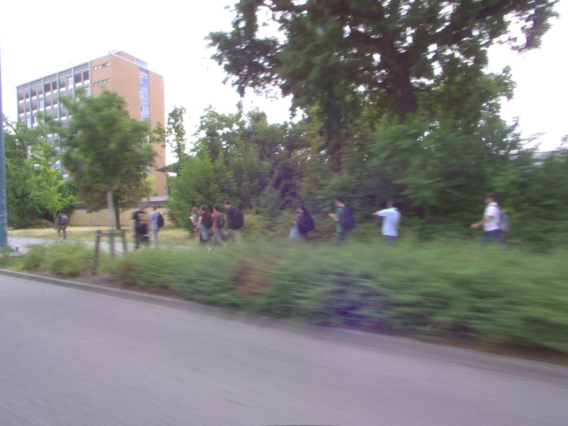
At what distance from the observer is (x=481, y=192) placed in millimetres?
9616

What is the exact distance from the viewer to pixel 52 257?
9.57 meters

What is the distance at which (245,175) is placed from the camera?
72.9 ft

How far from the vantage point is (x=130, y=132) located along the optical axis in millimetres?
8267

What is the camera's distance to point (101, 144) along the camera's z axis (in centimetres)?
872

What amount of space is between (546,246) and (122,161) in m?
10.4

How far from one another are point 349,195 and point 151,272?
23.0ft

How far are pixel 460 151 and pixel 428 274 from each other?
7.81 m

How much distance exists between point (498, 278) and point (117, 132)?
27.8 feet

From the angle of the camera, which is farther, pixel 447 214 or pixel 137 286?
pixel 447 214

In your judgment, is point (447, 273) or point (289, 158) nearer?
point (447, 273)

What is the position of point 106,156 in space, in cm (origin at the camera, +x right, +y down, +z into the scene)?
(-422, -130, 852)

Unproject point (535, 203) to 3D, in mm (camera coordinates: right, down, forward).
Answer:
(7524, -286, 10118)

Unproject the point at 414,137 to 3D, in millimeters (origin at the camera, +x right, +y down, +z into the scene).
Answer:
(3679, -2036, 9695)

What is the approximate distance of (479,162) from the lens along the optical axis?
392 inches

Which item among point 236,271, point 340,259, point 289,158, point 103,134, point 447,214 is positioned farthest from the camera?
point 289,158

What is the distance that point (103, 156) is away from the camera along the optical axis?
8583 mm

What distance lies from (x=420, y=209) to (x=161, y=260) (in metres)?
7.79

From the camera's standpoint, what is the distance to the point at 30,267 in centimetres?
1053

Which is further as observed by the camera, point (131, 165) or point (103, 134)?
point (131, 165)

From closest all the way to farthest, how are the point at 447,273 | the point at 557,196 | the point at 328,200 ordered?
the point at 447,273, the point at 557,196, the point at 328,200

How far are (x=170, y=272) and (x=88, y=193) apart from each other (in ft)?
85.9

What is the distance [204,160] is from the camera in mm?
20628
